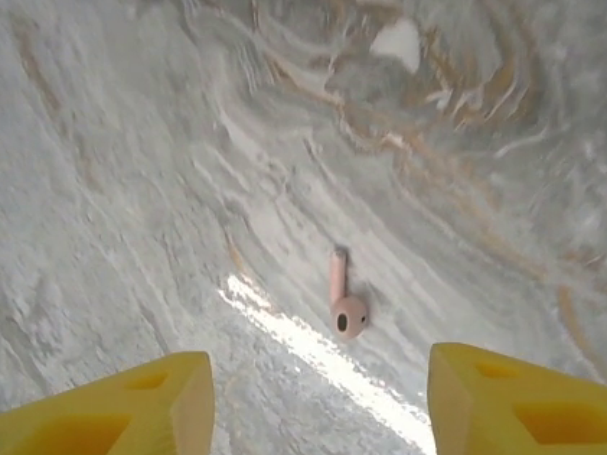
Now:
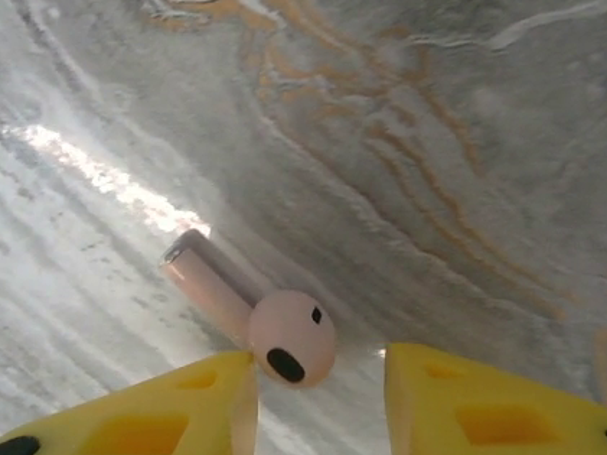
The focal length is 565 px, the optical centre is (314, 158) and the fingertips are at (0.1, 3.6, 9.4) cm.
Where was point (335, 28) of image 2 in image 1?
[431, 150]
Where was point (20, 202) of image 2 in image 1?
[297, 229]
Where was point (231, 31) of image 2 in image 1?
[390, 154]
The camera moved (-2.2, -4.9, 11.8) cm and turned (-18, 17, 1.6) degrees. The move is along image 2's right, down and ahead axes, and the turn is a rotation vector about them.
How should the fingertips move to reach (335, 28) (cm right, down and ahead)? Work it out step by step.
In image 1: (431, 150)
Lens distortion: too large to triangulate
Estimated depth ~ 8.5 cm
Right of the camera = (x - centre x) * depth / focal length = (335 - 314) * 8.5 / 565 = 0.3 cm
Down from the camera = (y - centre y) * depth / focal length = (28 - 158) * 8.5 / 565 = -2.0 cm
Offset = (right, down, depth) - fingertips = (0.3, -2.0, 8.5) - (0.1, 3.6, 9.4) = (0.2, -5.6, -0.9) cm
Between the fingers? no
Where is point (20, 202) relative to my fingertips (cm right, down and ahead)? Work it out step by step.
In image 1: (297, 229)
Lens distortion: small
With the camera's turn undone = (297, 229) rotated by (18, -17, -1.6) degrees = (120, 50)
Disparity in y = 50 - 202 = -152 px
Pixels from centre = 50 - 158 = -108 px
Depth = (focal length * move down - pixels from centre * move ahead) / disparity = (565 * (-4.9) - (-108) * 11.8) / (-152) = (-2768.5 - (-1274.4)) / (-152) = -1494.1 / (-152) = 9.8 cm
Right of the camera = (x - centre x) * depth / focal length = (20 - 314) * 9.8 / 565 = -5.1 cm
Down from the camera = (y - centre y) * depth / focal length = (202 - 158) * 9.8 / 565 = 0.8 cm
Offset = (right, down, depth) - fingertips = (-5.1, 0.8, 9.8) - (0.1, 3.6, 9.4) = (-5.2, -2.8, 0.4) cm
Between the fingers? no
